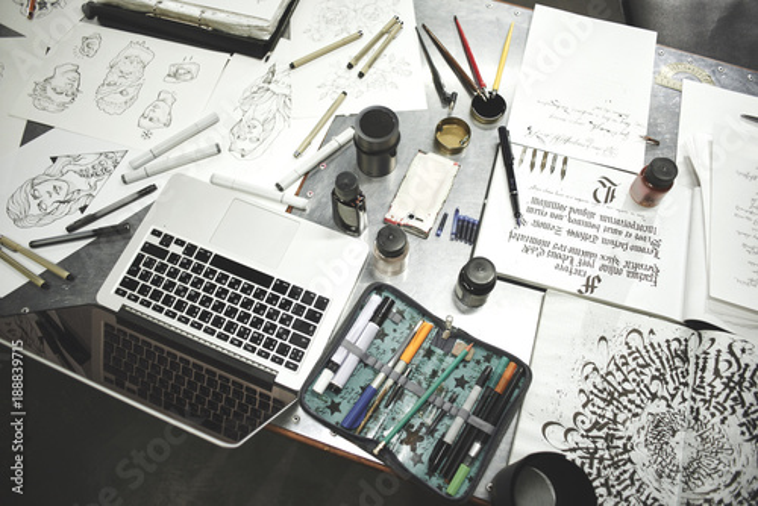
Ignore everything else; how wide is the open leather pen case at (416, 393), in meters? Reply in plain English.
Answer:
0.237 m, roughly.
Ignore everything else; how wide is the calligraphy pen at (510, 173), in meters? Reply in plain English.
Answer:
0.014 m, roughly.
Ignore everything else; how wide is the white marker at (170, 164), in meters? Reply in plain English.
Answer:
0.014 m, roughly.
Looking at this picture, how long is the calligraphy pen at (510, 173), in meters? Reply in plain English.
Answer:
About 0.146 m.
Please, the length of the black marker at (81, 235), in meters? Reply in plain English.
Answer:
I'd put the black marker at (81, 235) at 0.143 m.
